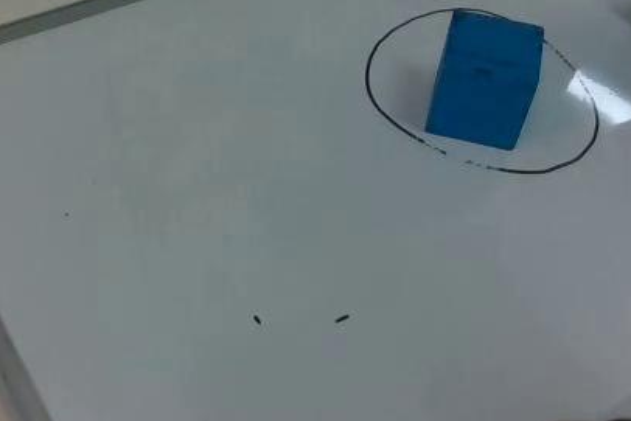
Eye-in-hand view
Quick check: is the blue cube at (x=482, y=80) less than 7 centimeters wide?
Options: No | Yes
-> Yes
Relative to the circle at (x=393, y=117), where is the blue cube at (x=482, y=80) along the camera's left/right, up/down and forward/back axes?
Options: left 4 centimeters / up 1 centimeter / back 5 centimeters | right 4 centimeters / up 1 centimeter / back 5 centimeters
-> right 4 centimeters / up 1 centimeter / back 5 centimeters
